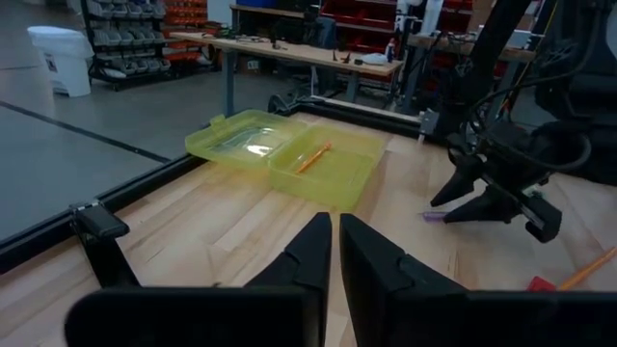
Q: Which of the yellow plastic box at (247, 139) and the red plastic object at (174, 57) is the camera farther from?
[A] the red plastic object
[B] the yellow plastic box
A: A
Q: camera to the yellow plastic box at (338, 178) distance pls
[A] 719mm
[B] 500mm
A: B
